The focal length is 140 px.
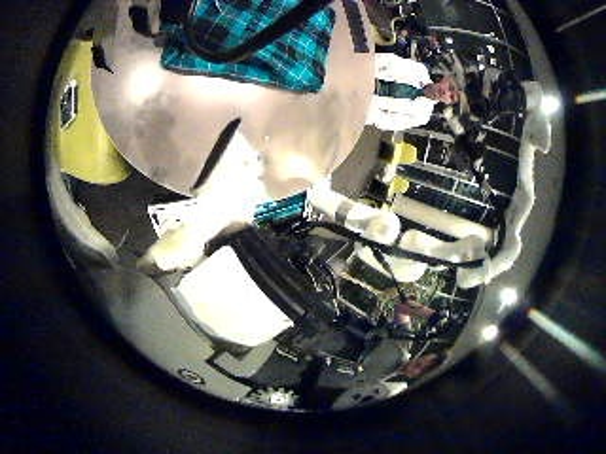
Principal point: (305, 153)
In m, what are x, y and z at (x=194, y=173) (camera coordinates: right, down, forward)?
(-0.188, 0.034, 0.203)

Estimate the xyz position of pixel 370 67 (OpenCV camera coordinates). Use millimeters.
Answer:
(286, -379, 537)

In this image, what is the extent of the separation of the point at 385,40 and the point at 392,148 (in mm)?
2034

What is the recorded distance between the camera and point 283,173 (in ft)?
1.120

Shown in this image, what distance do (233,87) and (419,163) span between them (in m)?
4.328

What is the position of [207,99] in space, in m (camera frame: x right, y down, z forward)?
(-0.157, -0.086, 0.193)

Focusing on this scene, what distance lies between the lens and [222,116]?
217 millimetres

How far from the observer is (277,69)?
0.218 metres

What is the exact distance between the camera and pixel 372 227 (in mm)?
359

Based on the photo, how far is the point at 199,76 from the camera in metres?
0.173

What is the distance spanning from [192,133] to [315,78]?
0.243 metres

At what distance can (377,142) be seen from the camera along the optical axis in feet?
9.236

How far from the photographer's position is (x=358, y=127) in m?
0.556

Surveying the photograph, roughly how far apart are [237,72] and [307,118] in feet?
0.650

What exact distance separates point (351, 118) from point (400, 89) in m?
0.609

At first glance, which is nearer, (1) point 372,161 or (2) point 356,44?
(2) point 356,44

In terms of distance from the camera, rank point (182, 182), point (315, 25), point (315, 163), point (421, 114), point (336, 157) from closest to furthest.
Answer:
point (182, 182) < point (315, 25) < point (315, 163) < point (336, 157) < point (421, 114)

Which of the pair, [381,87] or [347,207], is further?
[381,87]

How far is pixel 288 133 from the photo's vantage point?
1.066ft

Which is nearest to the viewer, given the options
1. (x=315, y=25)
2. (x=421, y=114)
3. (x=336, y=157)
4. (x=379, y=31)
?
(x=315, y=25)

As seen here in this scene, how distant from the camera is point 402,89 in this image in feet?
2.545

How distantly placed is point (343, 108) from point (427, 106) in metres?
0.765

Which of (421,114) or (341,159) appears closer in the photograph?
(341,159)
